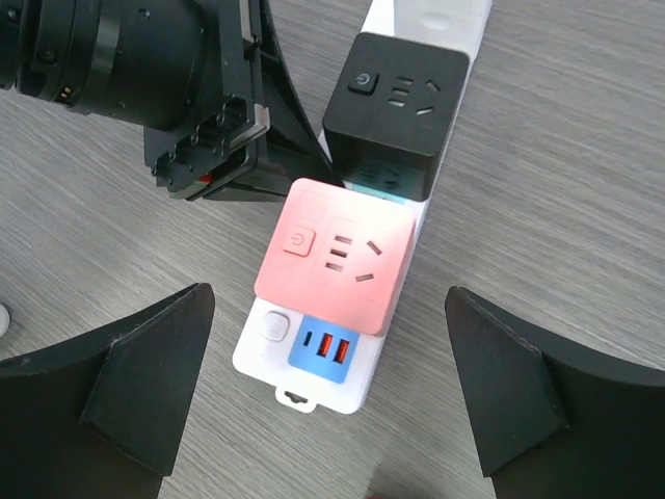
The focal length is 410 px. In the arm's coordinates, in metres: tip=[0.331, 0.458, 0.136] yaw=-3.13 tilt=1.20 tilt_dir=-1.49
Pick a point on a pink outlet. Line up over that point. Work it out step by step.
Pink outlet: pixel (334, 267)
Going straight down, the gripper lands at: (337, 310)
Offset right in the picture ≈ -0.002 m
Offset up in the picture ≈ 0.018 m
Picture right, in the arm's axes = (cos(yaw), sin(yaw)) = (cos(-3.13), sin(-3.13)) = (-1.000, -0.012)
Picture up, in the arm's axes = (-sin(yaw), cos(yaw)) = (0.012, -1.000)
Move = offset right × picture right + offset up × picture up = -0.002 × (-1.000, -0.012) + 0.018 × (0.012, -1.000) = (0.002, -0.018) m
Target = tip + move = (0.331, 0.458) + (0.002, -0.018) = (0.333, 0.440) m
Distance to move = √(0.002² + (-0.018)²) = 0.018 m
Lined up already (within 0.02 m)? 0.018 < 0.02, so yes
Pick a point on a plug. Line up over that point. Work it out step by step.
Plug: pixel (389, 120)
Going straight down, the gripper lands at: (337, 310)
Offset right in the picture ≈ 0.026 m
Offset up in the picture ≈ 0.086 m
Picture right, in the arm's axes = (cos(yaw), sin(yaw)) = (cos(-3.13), sin(-3.13)) = (-1.000, -0.012)
Picture up, in the arm's axes = (-sin(yaw), cos(yaw)) = (0.012, -1.000)
Move = offset right × picture right + offset up × picture up = 0.026 × (-1.000, -0.012) + 0.086 × (0.012, -1.000) = (-0.025, -0.086) m
Target = tip + move = (0.331, 0.458) + (-0.025, -0.086) = (0.306, 0.372) m
Distance to move = √((-0.025)² + (-0.086)²) = 0.090 m
Lined up already (within 0.02 m)? 0.090 ≥ 0.02, so no
